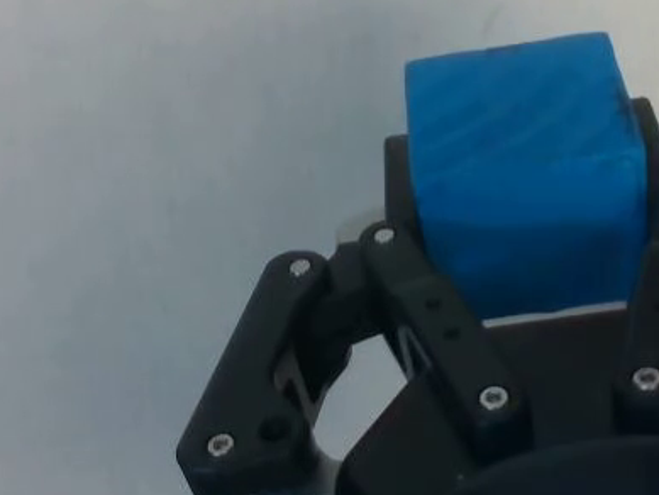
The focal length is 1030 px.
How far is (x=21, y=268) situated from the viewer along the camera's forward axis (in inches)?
18.59

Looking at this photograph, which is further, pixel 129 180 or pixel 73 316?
pixel 73 316

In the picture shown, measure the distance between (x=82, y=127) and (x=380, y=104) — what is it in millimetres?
120

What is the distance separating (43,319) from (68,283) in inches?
1.08

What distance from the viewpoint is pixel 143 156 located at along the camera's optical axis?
0.428 m

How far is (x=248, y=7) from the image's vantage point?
383mm

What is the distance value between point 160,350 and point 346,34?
0.621 feet

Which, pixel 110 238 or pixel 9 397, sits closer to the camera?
pixel 110 238

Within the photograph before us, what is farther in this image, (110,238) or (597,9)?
(110,238)

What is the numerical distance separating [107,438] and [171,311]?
101 millimetres

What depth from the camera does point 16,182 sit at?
44.3 centimetres

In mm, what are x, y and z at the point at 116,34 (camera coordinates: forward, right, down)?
(396, -79, -78)

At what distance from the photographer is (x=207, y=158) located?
1.396 ft

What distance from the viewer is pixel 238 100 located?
40.7 centimetres

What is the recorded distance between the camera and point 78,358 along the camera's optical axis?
50.4 centimetres

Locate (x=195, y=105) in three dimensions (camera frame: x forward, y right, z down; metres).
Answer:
(0.411, -0.052, -0.055)

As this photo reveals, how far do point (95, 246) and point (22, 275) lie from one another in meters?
0.040

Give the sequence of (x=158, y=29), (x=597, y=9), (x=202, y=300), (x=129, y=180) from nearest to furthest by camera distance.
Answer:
(x=597, y=9), (x=158, y=29), (x=129, y=180), (x=202, y=300)

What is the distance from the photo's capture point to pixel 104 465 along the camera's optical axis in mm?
553

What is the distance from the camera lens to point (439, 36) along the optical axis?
1.253 feet

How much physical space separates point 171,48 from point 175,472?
249 millimetres

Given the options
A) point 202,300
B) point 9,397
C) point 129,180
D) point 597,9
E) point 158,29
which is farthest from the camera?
point 9,397

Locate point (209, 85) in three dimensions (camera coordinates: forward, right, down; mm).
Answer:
(405, -46, -62)
